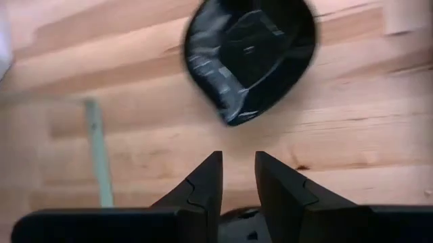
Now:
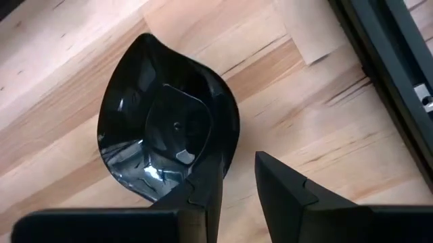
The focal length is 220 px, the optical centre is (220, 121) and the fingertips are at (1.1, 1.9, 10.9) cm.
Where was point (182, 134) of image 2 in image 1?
[250, 59]
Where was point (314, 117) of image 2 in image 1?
[372, 82]
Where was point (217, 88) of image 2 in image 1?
[300, 26]
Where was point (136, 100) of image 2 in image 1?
[226, 16]
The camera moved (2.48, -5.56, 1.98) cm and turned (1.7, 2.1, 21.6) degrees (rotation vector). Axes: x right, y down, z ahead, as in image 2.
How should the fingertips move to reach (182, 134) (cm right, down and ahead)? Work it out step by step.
Same point in image 1: (250, 59)
Lens distortion: small
Without the rotation = (250, 59) rotated by (-1.7, -2.1, -21.6) degrees = (218, 61)
Parallax in y = 61 - 134 = -73 px
Pixels from centre = 61 - 121 = -60 px
Depth = (focal length × move down - pixels from centre × move ahead) / parallax = (220 × (-5.56) - (-60) × 1.98) / (-73) = (-1223.2 - (-118.8)) / (-73) = -1104.4 / (-73) = 15.1 cm
Right of the camera = (x - centre x) × depth / focal length = (182 - 220) × 15.1 / 220 = -2.6 cm
Down from the camera = (y - centre y) × depth / focal length = (134 - 121) × 15.1 / 220 = 0.9 cm
Offset = (right, down, depth) - fingertips = (-2.6, 0.9, 15.1) - (1.1, 1.9, 10.9) = (-3.7, -1.0, 4.2) cm
Between the fingers? no
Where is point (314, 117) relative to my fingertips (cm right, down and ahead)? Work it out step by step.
Same point in image 1: (372, 82)
Lens distortion: small
Without the rotation = (372, 82) rotated by (-1.7, -2.1, -21.6) degrees = (337, 39)
Parallax in y = 39 - 117 = -78 px
Pixels from centre = 39 - 121 = -82 px
Depth = (focal length × move down - pixels from centre × move ahead) / parallax = (220 × (-5.56) - (-82) × 1.98) / (-78) = (-1223.2 - (-162.36)) / (-78) = -1060.84 / (-78) = 13.6 cm
Right of the camera = (x - centre x) × depth / focal length = (314 - 220) × 13.6 / 220 = 5.8 cm
Down from the camera = (y - centre y) × depth / focal length = (117 - 121) × 13.6 / 220 = -0.2 cm
Offset = (right, down, depth) - fingertips = (5.8, -0.2, 13.6) - (1.1, 1.9, 10.9) = (4.7, -2.1, 2.7) cm
Between the fingers? no
